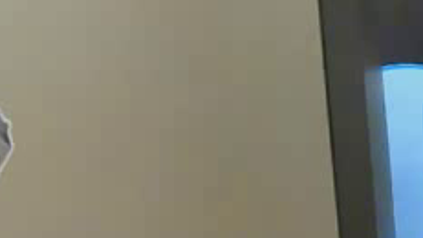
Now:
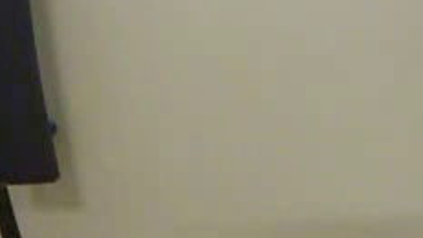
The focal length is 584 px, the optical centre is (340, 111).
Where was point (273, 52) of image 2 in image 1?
out of view
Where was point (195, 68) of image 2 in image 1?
out of view
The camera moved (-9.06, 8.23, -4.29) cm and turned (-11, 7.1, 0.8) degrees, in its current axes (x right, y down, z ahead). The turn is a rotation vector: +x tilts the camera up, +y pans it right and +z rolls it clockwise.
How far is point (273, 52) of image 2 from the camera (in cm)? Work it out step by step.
In image 1: out of view, so can't triangulate
Estimated depth ≈ 28.6 cm
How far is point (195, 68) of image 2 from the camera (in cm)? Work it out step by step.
In image 1: out of view, so can't triangulate
Estimated depth ≈ 28.5 cm
